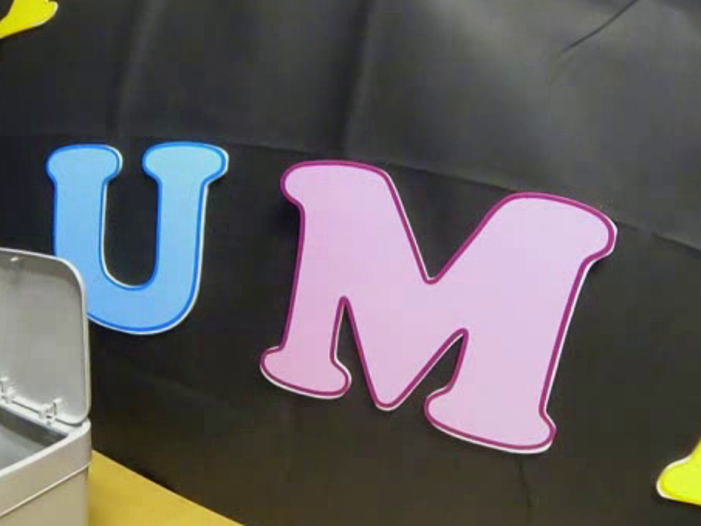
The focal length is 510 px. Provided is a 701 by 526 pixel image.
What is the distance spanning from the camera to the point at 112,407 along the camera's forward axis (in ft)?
2.42

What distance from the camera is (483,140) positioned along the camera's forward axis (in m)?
0.49

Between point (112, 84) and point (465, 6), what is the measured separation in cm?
50.5

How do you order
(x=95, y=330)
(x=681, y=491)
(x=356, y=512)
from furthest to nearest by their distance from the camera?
(x=95, y=330) > (x=356, y=512) > (x=681, y=491)

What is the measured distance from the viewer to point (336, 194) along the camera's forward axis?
1.817ft

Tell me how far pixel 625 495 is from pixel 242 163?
65.7cm

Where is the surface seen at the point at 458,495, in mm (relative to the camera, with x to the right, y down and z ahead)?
(146, 322, 548)

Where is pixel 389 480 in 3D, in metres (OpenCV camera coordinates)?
(0.057, 0.315, 0.582)

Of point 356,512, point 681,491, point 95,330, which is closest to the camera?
point 681,491

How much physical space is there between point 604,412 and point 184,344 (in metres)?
0.56

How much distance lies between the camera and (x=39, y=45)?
0.69 meters

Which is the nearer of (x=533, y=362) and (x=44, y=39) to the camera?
(x=533, y=362)

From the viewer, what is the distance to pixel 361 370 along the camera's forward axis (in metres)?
0.57

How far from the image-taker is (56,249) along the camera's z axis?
718 mm

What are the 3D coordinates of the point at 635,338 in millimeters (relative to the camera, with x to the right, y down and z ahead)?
(300, 71, 453)

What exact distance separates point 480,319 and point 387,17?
1.323 feet

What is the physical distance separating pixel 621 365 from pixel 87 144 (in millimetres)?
794

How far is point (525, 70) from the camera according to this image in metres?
0.47

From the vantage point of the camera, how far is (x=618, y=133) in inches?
17.41

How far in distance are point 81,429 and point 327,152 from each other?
0.44 meters

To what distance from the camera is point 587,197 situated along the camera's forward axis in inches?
18.13

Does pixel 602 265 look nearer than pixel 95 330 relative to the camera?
Yes

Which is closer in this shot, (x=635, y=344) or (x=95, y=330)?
(x=635, y=344)
